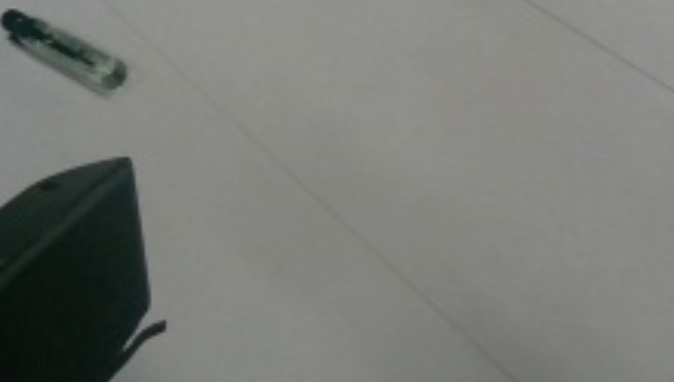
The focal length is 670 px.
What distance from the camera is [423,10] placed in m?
0.21

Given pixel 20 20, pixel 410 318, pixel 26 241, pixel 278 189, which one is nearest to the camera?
pixel 26 241

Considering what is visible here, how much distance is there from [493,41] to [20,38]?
0.513 ft

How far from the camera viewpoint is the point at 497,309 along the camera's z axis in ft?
0.54

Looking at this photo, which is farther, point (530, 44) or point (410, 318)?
point (530, 44)

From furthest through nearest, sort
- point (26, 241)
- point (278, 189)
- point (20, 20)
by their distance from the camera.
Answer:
point (20, 20) → point (278, 189) → point (26, 241)

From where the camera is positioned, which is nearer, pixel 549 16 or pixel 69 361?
pixel 69 361

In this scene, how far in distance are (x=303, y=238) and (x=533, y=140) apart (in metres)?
0.07

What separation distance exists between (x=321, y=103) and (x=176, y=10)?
67 mm

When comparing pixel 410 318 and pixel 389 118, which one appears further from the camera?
pixel 389 118

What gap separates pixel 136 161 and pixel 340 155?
6.1 cm

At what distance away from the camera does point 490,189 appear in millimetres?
180

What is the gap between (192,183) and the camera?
0.650 ft

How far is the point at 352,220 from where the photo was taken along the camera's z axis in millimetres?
184

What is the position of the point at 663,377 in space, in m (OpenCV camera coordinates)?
(0.076, 0.043, 0.151)

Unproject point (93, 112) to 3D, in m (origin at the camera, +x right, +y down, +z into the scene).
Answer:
(-0.075, -0.025, 0.217)

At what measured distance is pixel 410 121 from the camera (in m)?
0.19

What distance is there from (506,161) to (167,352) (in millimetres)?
102

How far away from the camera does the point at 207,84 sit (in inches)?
8.41

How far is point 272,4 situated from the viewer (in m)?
0.23

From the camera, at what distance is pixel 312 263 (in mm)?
180

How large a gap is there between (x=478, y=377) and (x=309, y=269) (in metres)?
0.05

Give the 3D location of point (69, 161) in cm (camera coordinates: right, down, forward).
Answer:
(-8.0, -0.9, 21.0)
